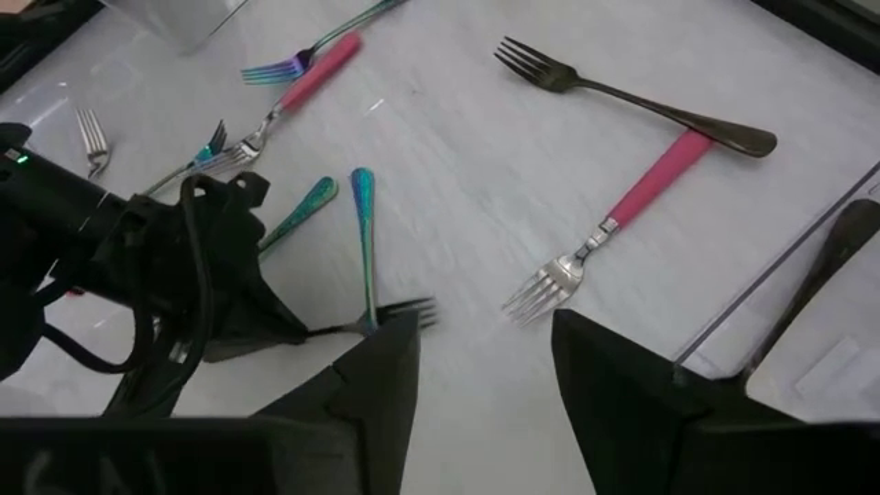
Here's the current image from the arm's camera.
For a loop over y counting up from 0 in top-left-origin pixel coordinates, which is reached first, the pink-handled fork at pixel 552,286 or the dark slim fork at pixel 554,76?
the dark slim fork
If you slide a sheet of paper down over the printed photo from its top edge, which of the dark slim fork at pixel 554,76 or the pink-handled fork at pixel 552,286 gets hidden first?
the dark slim fork
